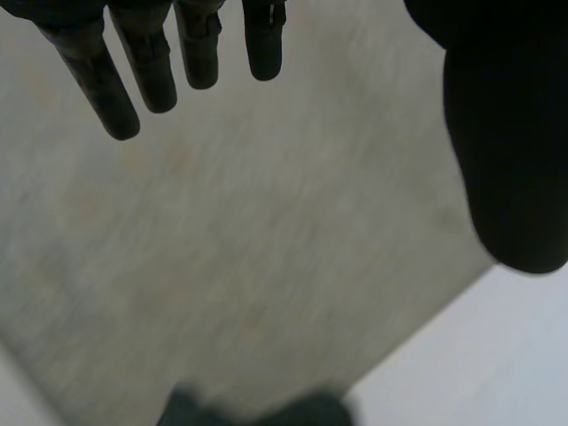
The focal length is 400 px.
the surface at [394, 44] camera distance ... 617 millimetres
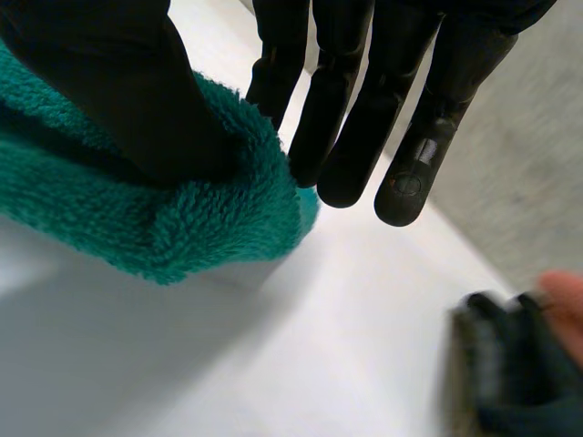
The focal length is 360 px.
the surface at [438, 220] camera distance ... 588 millimetres
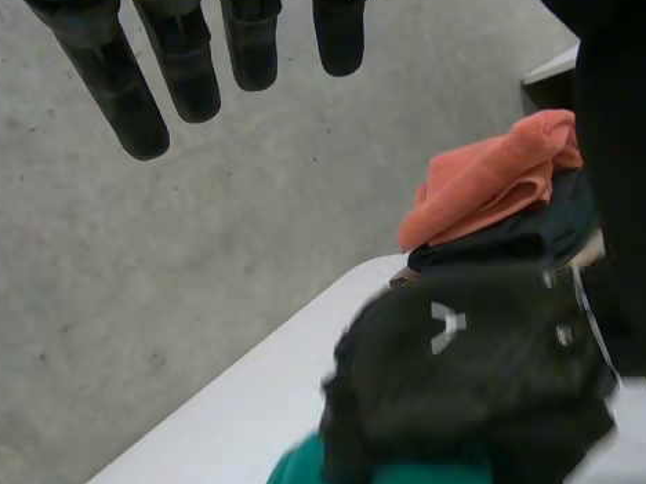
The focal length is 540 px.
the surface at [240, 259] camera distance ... 839 millimetres
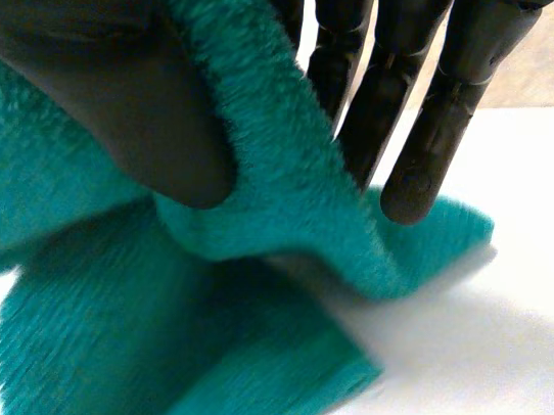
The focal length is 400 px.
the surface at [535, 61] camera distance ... 551 millimetres
